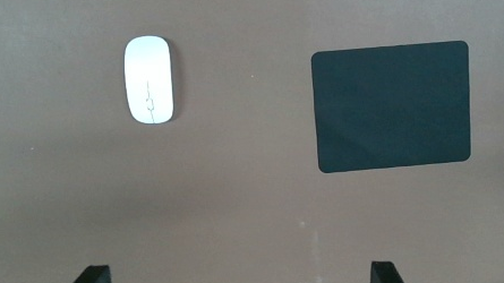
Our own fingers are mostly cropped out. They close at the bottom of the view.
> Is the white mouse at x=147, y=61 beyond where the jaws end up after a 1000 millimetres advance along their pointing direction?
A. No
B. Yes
A
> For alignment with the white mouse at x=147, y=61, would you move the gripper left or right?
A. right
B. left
B
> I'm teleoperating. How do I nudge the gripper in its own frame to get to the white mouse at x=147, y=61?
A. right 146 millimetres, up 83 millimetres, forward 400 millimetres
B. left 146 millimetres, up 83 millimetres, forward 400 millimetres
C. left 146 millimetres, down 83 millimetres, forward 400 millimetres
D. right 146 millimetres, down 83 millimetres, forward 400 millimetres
B
